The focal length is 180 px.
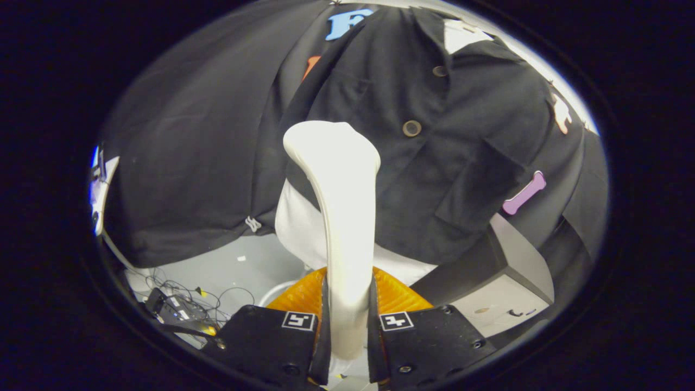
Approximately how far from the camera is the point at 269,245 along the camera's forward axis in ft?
3.70

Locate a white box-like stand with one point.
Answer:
[499,293]

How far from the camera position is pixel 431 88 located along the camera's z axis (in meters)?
0.17

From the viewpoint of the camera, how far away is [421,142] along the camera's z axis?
0.631 ft

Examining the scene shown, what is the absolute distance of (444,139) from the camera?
18.8 centimetres

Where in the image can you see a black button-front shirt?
[434, 141]

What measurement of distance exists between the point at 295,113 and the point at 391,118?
168mm

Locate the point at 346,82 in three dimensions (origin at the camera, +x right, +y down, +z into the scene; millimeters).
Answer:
(-9, -194, 203)

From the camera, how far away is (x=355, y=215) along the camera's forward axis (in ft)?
0.40

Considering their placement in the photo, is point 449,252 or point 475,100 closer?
point 475,100

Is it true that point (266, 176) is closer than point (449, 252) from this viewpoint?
No

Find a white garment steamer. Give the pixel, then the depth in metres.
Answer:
[343,217], 0.119 metres

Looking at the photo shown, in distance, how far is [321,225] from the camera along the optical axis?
28.2 cm

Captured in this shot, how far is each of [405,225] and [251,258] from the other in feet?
3.69

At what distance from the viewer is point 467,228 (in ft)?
0.72

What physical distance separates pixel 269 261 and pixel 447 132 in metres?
1.23

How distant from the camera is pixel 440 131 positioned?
0.18 m

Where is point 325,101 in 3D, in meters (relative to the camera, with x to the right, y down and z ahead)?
(-0.041, -0.166, 0.223)

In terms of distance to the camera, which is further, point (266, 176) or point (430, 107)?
point (266, 176)

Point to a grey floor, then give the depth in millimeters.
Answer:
[255, 266], 929 millimeters

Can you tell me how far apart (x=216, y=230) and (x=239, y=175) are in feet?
1.64
